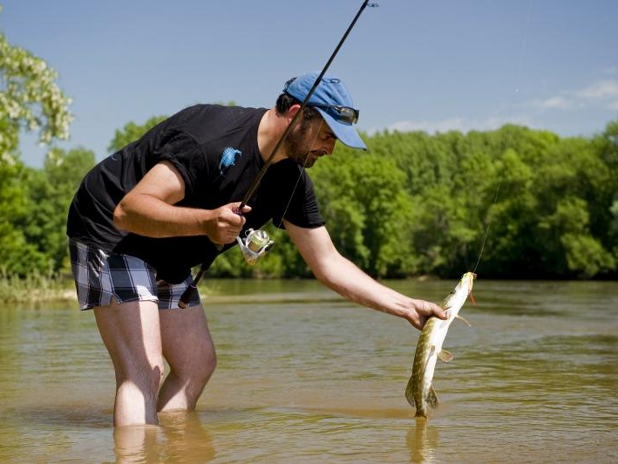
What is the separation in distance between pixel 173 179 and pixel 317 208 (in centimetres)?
116

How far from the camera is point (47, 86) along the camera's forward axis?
18421 mm

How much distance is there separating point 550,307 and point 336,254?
1723cm

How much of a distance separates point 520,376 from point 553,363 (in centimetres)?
124

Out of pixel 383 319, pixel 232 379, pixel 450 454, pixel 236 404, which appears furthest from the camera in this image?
pixel 383 319

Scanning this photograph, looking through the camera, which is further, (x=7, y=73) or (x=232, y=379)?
(x=7, y=73)

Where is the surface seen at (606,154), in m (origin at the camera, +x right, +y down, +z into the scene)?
(20.25, -5.26, 62.69)

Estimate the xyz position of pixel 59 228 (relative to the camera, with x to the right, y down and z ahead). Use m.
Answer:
(-19.87, -0.24, 73.07)

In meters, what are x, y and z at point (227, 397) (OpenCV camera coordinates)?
(-0.58, 1.18, 6.55)

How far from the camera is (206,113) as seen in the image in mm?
4263

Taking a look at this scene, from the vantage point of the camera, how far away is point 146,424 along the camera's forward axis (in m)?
4.42

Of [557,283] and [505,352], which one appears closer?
[505,352]

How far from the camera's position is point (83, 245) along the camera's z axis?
14.6ft

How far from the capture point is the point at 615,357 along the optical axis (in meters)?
9.20

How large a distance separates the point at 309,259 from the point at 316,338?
7047mm

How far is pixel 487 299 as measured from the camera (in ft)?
87.6

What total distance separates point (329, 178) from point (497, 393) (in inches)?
2836

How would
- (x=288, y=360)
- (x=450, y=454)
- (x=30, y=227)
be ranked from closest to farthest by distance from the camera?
(x=450, y=454)
(x=288, y=360)
(x=30, y=227)

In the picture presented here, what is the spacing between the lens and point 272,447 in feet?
14.2

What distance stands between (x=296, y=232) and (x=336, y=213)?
72.6 metres

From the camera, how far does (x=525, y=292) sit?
3339 cm

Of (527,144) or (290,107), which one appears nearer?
(290,107)

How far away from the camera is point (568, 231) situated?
208 ft
